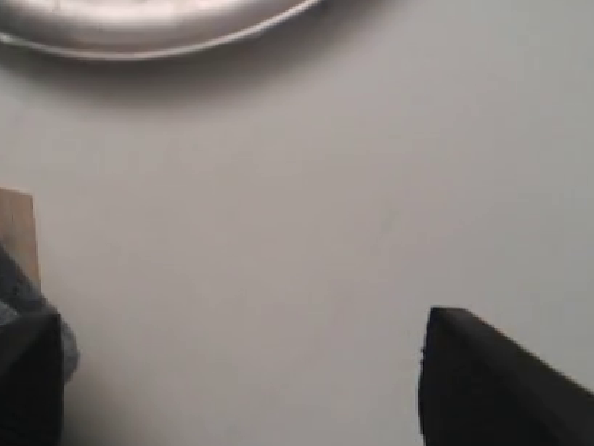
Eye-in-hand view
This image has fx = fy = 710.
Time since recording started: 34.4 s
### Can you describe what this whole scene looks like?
The view looks down on a plain, pale surface that is mostly empty. The curved rim of a shiny metal dish or tray shows at the top left, and at the left edge there is a wooden-looking piece with something grey and soft-looking beside it. Dark gripper fingers reach in from the two lower corners.

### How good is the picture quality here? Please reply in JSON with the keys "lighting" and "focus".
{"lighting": "dim and soft", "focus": "slightly blurry"}

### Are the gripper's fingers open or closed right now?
The gripper is open, with its two dark fingers spread well apart.

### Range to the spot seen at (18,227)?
Somewhere near 24.6 cm.

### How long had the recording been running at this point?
The recording had been running for 34.4 seconds.

